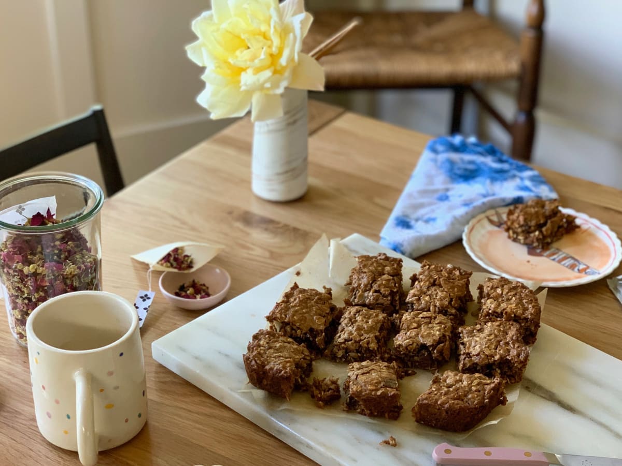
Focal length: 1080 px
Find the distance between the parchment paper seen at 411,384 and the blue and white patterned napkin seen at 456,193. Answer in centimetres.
~38.1 cm
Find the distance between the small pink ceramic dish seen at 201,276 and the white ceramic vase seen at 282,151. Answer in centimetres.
~19.9 cm
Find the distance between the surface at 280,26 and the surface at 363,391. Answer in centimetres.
~42.8 cm
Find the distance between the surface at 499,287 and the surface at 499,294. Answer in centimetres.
~1.1 cm
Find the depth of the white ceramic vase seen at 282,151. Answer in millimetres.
~1307 mm
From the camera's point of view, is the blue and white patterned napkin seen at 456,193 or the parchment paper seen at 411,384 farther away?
the blue and white patterned napkin
